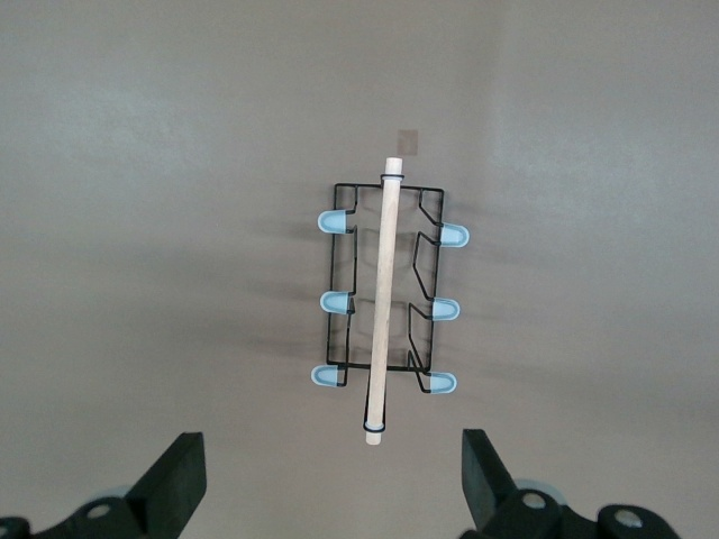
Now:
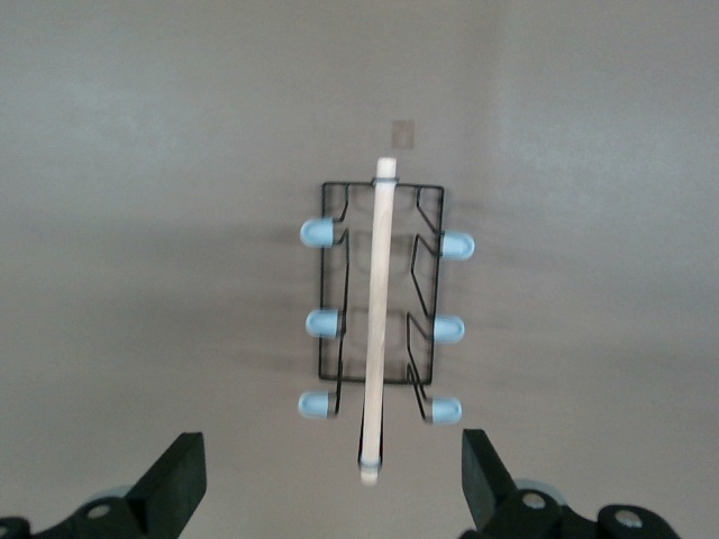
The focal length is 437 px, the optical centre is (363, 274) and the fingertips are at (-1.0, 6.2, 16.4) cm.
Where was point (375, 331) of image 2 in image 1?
[381, 308]
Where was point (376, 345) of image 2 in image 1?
[382, 319]
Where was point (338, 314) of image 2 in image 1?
[348, 295]
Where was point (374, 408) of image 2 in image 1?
[379, 375]
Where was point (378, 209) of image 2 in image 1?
[385, 201]
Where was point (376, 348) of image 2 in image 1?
[382, 322]
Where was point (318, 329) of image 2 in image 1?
[330, 307]
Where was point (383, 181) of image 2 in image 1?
[391, 177]
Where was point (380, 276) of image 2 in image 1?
[386, 259]
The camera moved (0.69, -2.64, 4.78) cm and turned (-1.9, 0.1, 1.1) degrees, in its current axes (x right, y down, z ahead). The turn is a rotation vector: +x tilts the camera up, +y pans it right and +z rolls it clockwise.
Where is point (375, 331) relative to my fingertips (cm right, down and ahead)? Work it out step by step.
Match in image 1: (381, 308)
Lens distortion: small
Corrected for the turn = (381, 308) rotated by (1.9, -0.1, -1.1) degrees = (381, 293)
Disparity in y = 293 - 331 = -38 px
Pixels from centre = 293 - 274 = 19 px
Depth = (focal length * move down - pixels from centre * move ahead) / disparity = (437 * (-2.64) - 19 * 4.78) / (-38) = (-1153.68 - 90.82) / (-38) = -1244.5 / (-38) = 32.8 cm
Right of the camera = (x - centre x) * depth / focal length = (375 - 363) * 32.8 / 437 = 0.9 cm
Down from the camera = (y - centre y) * depth / focal length = (331 - 274) * 32.8 / 437 = 4.3 cm
From the fingertips = (right, down, depth) - fingertips = (0.9, 4.3, 32.8) - (-1.0, 6.2, 16.4) = (1.9, -1.9, 16.4) cm
Would closing now pinch that exact spot? no
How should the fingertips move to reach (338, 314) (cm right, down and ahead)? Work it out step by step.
Match in image 1: (348, 295)
Lens distortion: small
Corrected for the turn = (348, 295) rotated by (1.9, -0.1, -1.1) degrees = (348, 281)
Disparity in y = 281 - 314 = -33 px
Pixels from centre = 281 - 274 = 7 px
Depth = (focal length * move down - pixels from centre * move ahead) / disparity = (437 * (-2.64) - 7 * 4.78) / (-33) = (-1153.68 - 33.46) / (-33) = -1187.14 / (-33) = 36.0 cm
Right of the camera = (x - centre x) * depth / focal length = (338 - 363) * 36.0 / 437 = -2.1 cm
Down from the camera = (y - centre y) * depth / focal length = (314 - 274) * 36.0 / 437 = 3.3 cm
From the fingertips = (right, down, depth) - fingertips = (-2.1, 3.3, 36.0) - (-1.0, 6.2, 16.4) = (-1.1, -2.9, 19.6) cm
Would closing now pinch that exact spot? no
